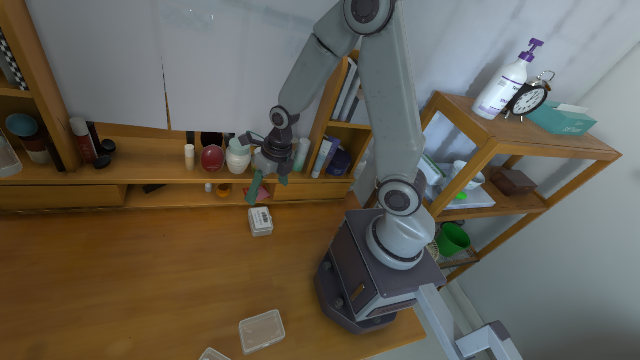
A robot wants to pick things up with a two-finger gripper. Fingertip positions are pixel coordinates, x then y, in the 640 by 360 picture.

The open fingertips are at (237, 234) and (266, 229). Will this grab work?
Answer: No

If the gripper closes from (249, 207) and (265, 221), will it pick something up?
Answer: No

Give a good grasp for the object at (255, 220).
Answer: [[245, 223], [272, 220]]

